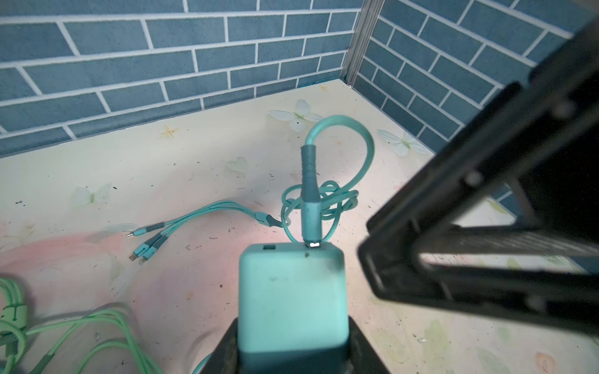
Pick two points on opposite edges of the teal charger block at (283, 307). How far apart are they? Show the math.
Real size ≈ 3.9 cm
Opposite edges: (239, 307), (347, 307)
Size in the image = 347 − 239 = 108 px
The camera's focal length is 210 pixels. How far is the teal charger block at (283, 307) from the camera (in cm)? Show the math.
Depth = focal length × real size ÷ size in the image = 210 × 3.9 ÷ 108 = 7.6 cm
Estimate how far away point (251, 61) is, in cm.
43.4
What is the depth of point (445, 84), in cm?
45.3
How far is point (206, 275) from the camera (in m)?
0.248
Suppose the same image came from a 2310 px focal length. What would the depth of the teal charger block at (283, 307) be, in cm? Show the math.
Depth = focal length × real size ÷ size in the image = 2310 × 3.9 ÷ 108 = 83.4 cm
